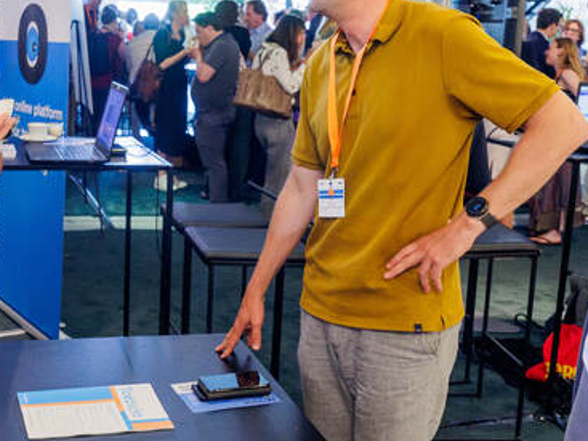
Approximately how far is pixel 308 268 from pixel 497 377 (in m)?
2.28

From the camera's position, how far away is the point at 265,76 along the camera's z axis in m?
5.89

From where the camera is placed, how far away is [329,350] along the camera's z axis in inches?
73.9

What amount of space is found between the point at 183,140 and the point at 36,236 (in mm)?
4295

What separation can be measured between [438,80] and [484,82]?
87mm

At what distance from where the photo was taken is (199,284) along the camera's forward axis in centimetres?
503

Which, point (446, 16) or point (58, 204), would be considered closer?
point (446, 16)

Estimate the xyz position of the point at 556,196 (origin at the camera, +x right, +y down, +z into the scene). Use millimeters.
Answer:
(1869, -180, 6474)

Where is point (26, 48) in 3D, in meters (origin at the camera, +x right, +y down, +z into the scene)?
(-1.23, -0.79, 3.75)

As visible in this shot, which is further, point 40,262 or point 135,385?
point 40,262

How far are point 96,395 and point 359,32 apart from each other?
0.91 metres

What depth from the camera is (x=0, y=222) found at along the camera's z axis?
4.14m

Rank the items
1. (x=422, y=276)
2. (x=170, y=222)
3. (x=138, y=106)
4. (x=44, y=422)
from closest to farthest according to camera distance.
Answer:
(x=44, y=422) → (x=422, y=276) → (x=170, y=222) → (x=138, y=106)

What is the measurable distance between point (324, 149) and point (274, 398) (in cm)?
57

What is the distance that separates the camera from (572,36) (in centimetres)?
682

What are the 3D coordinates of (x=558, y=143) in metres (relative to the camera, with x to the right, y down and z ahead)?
(0.51, -0.15, 1.74)

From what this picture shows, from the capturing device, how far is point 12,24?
389cm

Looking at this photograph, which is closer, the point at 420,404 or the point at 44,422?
the point at 44,422

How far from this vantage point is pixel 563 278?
3477mm

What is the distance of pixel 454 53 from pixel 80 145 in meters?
2.11

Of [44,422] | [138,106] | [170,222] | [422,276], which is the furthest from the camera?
[138,106]

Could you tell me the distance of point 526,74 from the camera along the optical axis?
5.64 feet

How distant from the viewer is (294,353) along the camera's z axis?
4049 mm
